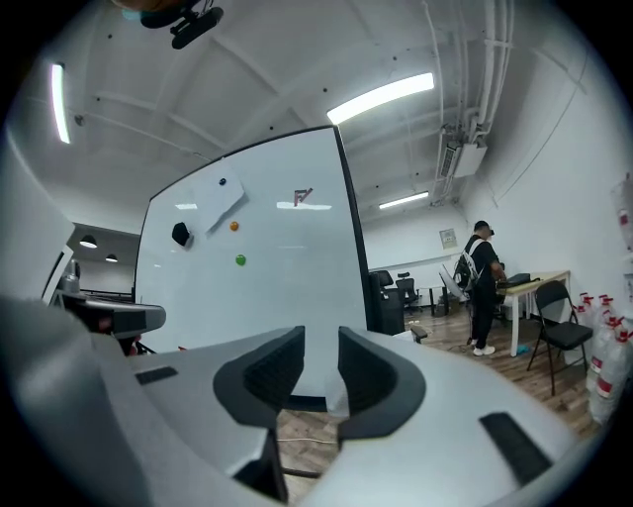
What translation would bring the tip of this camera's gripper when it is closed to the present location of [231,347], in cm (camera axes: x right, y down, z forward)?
(-4.1, -0.1, -4.0)

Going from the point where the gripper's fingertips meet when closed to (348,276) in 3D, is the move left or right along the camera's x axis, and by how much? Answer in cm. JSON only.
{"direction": "right", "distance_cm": 7.9}

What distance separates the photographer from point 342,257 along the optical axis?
1.246 feet

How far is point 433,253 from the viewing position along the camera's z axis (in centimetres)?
405.8

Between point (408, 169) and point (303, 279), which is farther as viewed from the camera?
point (408, 169)

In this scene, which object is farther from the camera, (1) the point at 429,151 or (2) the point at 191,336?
(1) the point at 429,151

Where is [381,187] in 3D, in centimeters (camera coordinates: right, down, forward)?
(170.9, -180.2, 381.3)

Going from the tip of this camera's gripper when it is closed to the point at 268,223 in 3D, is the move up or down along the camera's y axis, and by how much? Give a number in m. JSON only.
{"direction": "up", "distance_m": 0.141}

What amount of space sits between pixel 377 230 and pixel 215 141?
4.994m

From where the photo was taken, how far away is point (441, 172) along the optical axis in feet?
8.480

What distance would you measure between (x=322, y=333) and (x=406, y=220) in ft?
17.177

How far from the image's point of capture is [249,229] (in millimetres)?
442

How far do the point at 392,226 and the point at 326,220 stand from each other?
16.186 ft

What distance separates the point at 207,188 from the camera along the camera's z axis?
52.0 centimetres

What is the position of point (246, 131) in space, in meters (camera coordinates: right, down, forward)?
(-1.356, -2.241, 2.155)

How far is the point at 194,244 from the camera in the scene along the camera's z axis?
1.536 feet

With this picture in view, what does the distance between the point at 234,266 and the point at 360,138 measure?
306.2cm

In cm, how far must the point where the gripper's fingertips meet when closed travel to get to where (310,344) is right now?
29.8

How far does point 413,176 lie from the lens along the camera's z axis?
3.305 m

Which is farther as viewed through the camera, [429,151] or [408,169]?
[408,169]

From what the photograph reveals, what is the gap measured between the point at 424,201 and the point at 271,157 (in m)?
5.170

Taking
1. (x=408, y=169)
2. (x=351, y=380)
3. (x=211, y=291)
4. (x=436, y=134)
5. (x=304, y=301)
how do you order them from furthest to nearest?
(x=408, y=169), (x=436, y=134), (x=211, y=291), (x=304, y=301), (x=351, y=380)

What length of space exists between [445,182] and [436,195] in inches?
29.53

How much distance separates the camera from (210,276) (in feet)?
1.403

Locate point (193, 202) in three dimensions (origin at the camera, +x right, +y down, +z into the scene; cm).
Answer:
(-55.2, -21.7, 51.9)

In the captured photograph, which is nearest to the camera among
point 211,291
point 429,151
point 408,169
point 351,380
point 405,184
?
point 351,380

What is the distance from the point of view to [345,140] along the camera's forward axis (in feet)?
7.877
